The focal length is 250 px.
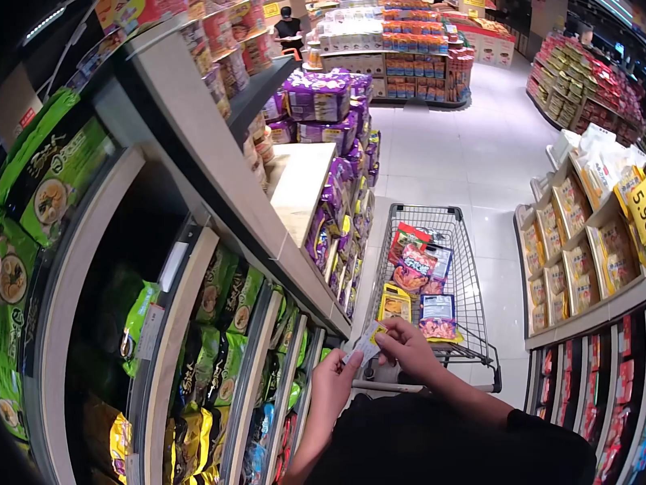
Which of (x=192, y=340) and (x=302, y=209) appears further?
(x=302, y=209)

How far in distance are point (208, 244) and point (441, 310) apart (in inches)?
40.37

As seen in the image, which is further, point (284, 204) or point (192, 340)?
point (284, 204)

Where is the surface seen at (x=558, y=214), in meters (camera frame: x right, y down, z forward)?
(1.399, -0.173, 0.978)

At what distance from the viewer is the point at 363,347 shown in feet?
1.444

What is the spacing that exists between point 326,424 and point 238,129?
570 mm

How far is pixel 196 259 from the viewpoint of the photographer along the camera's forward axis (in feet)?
1.245

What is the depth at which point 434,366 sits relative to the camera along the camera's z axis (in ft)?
1.234

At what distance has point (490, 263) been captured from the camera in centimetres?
170.6

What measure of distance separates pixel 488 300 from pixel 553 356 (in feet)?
3.203

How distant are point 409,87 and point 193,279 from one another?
285.0cm

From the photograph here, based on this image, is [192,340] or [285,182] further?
[285,182]

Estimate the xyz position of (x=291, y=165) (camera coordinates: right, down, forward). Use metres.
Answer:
(-0.115, -0.275, 0.852)

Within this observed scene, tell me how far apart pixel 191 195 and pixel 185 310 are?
196 mm

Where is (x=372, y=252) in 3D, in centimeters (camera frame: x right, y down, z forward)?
(35.7, 7.4, 179.2)

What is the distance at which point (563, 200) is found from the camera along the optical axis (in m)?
0.921

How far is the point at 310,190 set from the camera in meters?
0.768

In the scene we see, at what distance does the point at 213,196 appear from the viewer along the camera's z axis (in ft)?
1.262

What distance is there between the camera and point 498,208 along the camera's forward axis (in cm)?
164.3

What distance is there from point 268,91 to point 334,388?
0.627m

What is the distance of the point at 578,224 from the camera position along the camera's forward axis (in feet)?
2.544
